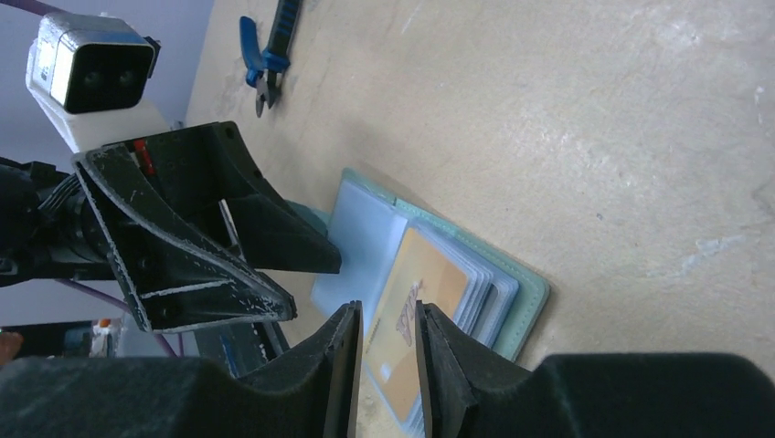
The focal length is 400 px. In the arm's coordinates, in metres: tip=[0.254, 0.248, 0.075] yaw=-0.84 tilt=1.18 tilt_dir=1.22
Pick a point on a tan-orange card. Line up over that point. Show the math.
Tan-orange card: pixel (426, 278)
Going straight down, the gripper lands at: (467, 318)
Gap right in the image ≈ -0.023 m
Gap up in the image ≈ 0.019 m
Image right, in the arm's axes = (cos(yaw), sin(yaw)) = (cos(-0.84), sin(-0.84)) = (0.667, -0.745)
Image up, in the arm's axes = (-sin(yaw), cos(yaw)) = (0.745, 0.667)
Move = gap right · image right + gap up · image up = -0.023 · (0.667, -0.745) + 0.019 · (0.745, 0.667) = (-0.001, 0.030) m
Goal = tip + move = (0.254, 0.248) + (-0.001, 0.030) = (0.253, 0.278) m
Length of the move = √((-0.001)² + 0.030²) = 0.030 m
Lined up before the move (within 0.02 m)? 0.030 ≥ 0.02, so no
